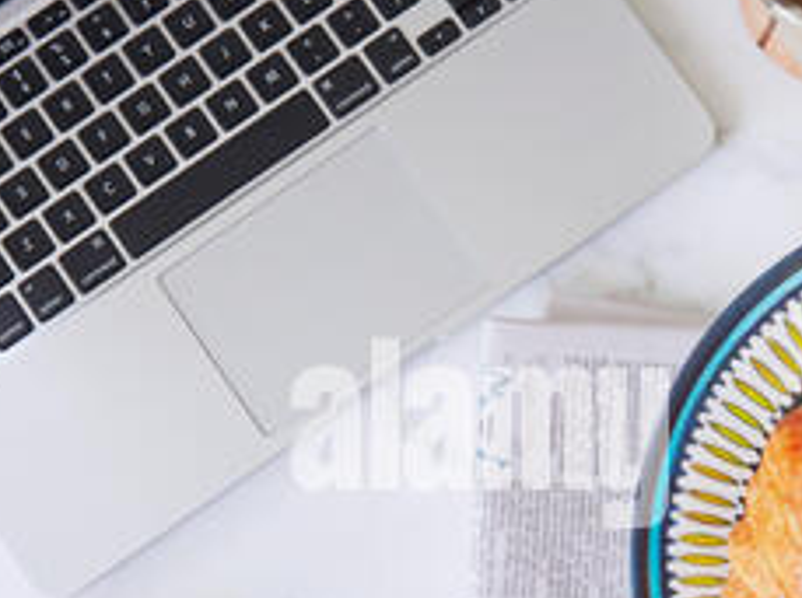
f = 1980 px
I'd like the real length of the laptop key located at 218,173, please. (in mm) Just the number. 92
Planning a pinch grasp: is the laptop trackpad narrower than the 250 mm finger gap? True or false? true
